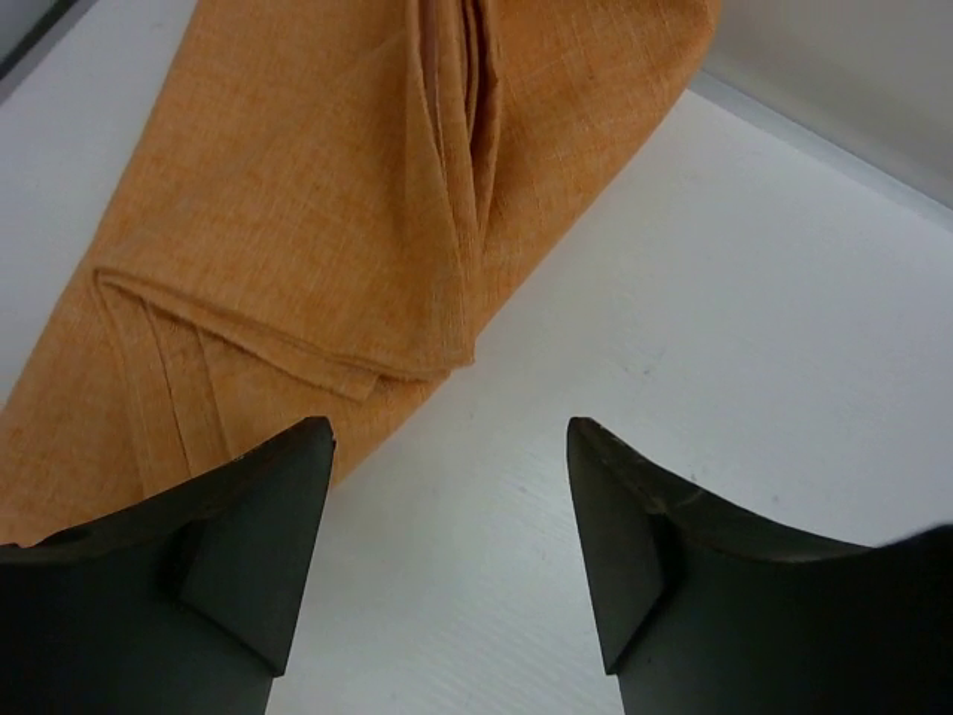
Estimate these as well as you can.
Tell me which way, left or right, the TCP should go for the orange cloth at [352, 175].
left
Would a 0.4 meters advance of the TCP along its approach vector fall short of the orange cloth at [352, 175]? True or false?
False
